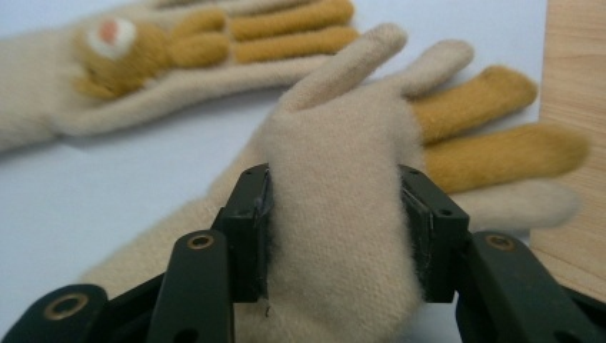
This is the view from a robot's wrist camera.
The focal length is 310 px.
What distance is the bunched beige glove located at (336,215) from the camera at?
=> 8.2cm.
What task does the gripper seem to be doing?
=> Picking up a glove
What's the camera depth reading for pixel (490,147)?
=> 11.7cm.
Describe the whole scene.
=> A black two-jawed gripper is pinching a fuzzy beige glove with some mustard-coloured fingers. A matching glove with a small animal face on it lies behind, on a pale surface. Light wood grain shows at the right.
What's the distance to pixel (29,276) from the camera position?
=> 11.5cm.
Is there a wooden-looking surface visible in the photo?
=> Yes, a wood-grained surface shows along the right side.
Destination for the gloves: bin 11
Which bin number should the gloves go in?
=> The gloves should go in bin 11.
